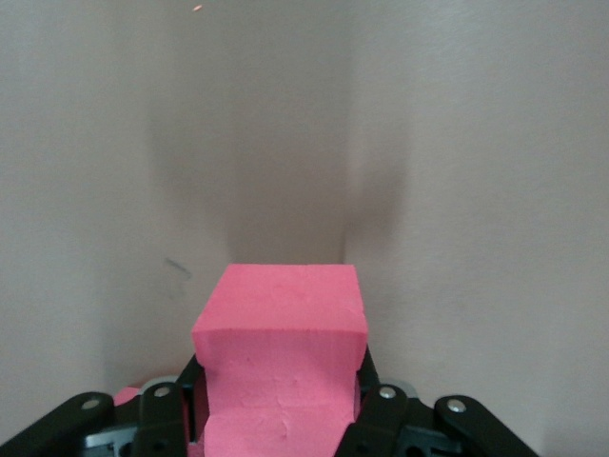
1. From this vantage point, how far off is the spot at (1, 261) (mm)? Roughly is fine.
~255 millimeters
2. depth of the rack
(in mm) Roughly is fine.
not in frame
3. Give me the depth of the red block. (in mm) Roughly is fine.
~124 millimeters
